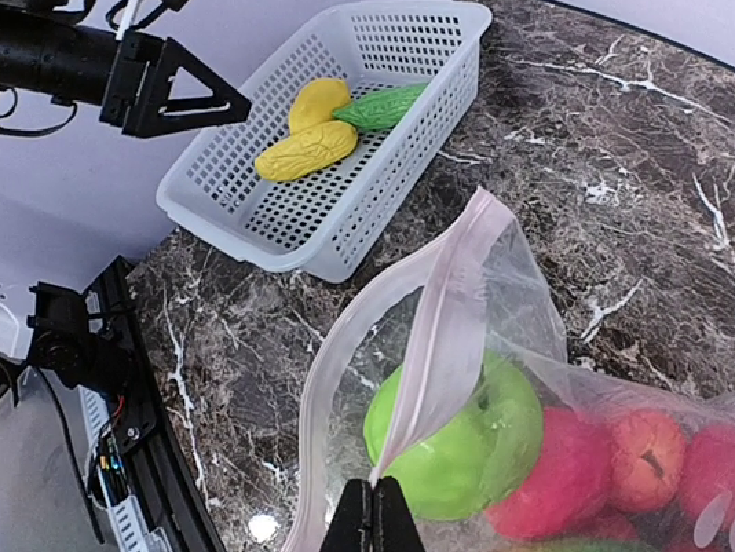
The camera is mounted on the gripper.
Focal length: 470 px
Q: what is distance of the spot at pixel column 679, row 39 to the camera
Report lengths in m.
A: 0.435 meters
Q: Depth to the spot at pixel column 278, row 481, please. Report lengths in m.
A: 0.372 meters
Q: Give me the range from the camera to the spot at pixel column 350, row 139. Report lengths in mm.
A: 509 millimeters
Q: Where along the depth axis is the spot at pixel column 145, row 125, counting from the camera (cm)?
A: 26.3 centimeters
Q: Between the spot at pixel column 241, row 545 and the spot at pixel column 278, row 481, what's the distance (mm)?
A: 70 millimeters
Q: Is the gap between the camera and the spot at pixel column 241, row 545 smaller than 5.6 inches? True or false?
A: False
